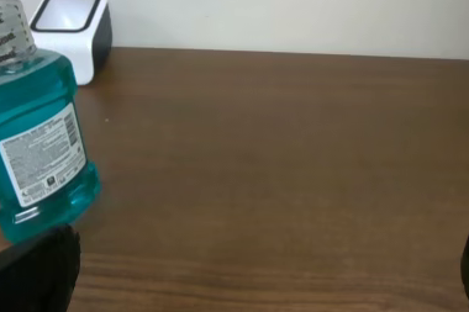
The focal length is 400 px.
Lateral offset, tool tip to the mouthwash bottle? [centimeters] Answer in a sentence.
The left-right offset of the mouthwash bottle with respect to the end effector is 16.1 centimeters left.

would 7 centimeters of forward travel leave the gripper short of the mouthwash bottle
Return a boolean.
true

